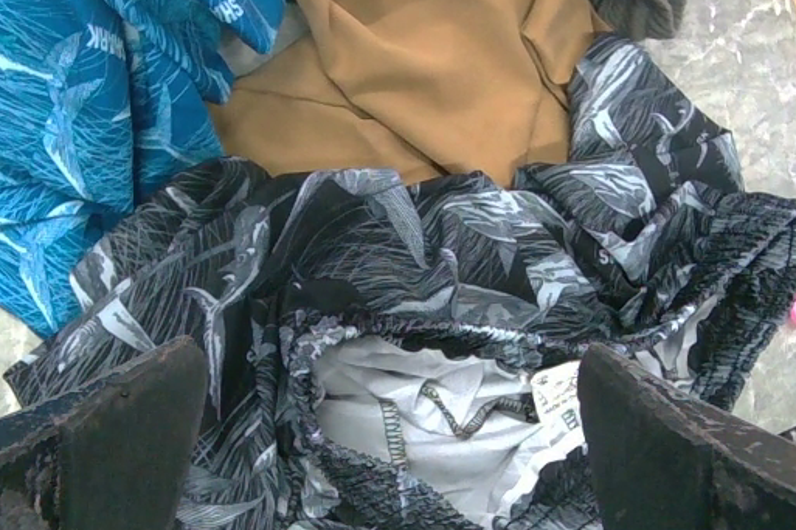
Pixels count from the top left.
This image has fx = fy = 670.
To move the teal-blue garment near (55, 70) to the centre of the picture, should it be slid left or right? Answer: right
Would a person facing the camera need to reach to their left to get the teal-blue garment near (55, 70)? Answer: no
